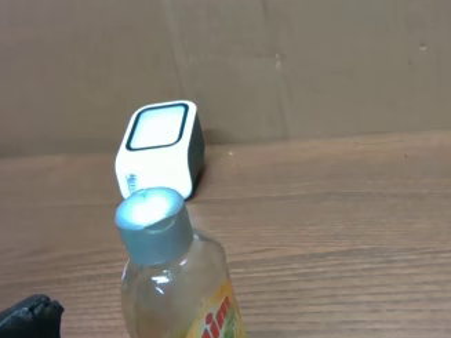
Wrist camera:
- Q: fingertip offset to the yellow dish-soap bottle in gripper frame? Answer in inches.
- Left 2.1 in, down 3.6 in, forward 3.5 in
